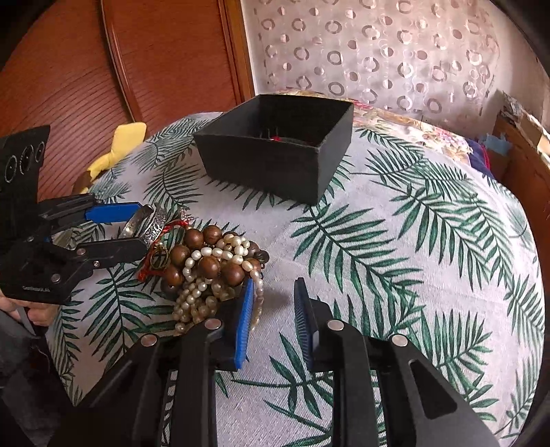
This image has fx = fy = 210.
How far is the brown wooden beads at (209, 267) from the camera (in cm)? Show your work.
Actual size ≈ 1.2 cm
Endpoints: (209, 257), (209, 279)
Size in the image = 279 − 257 = 22 px
Depth = focal length × actual size / size in the image = 210 × 1.2 / 22 = 11.5 cm
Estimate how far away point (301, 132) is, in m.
0.245
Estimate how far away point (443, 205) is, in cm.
16.1
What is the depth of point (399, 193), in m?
0.177
